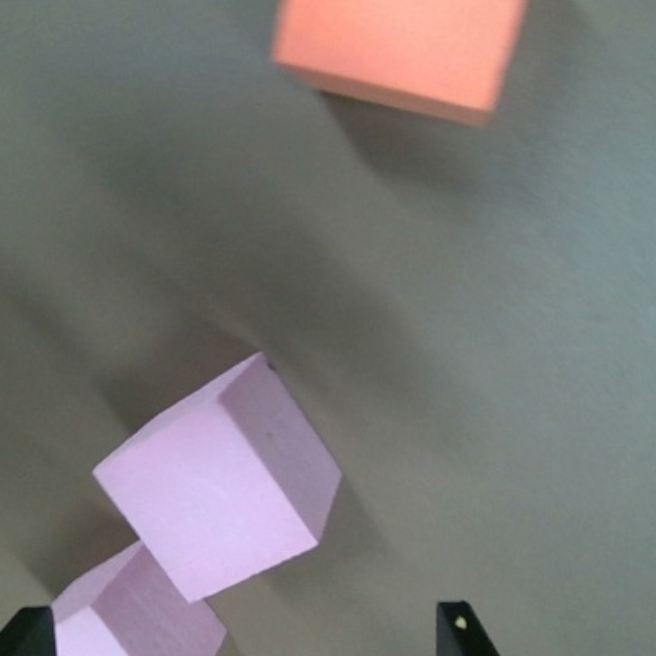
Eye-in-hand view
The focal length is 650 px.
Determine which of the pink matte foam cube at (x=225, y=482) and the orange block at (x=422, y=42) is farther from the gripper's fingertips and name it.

The orange block

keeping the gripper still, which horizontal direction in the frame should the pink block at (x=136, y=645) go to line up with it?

Right

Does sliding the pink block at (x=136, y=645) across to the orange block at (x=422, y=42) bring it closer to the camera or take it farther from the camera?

Closer

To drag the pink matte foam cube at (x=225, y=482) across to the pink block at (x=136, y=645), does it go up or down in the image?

Down

